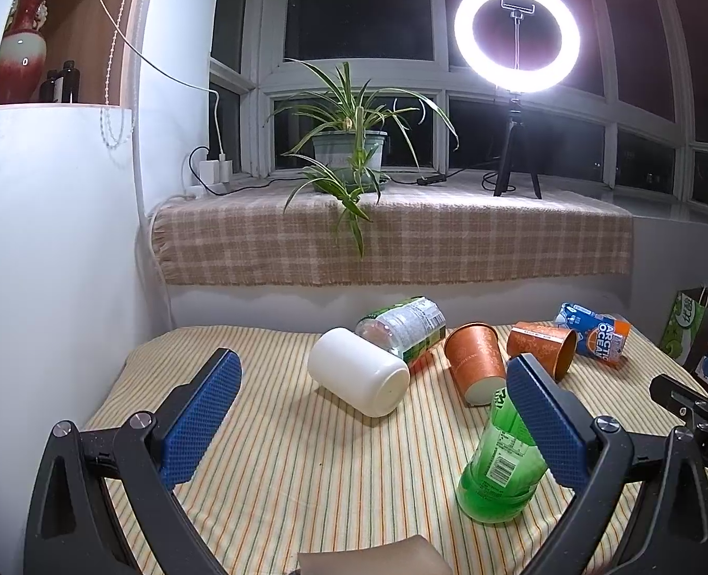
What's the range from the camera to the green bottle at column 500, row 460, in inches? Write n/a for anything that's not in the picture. 6.7 inches
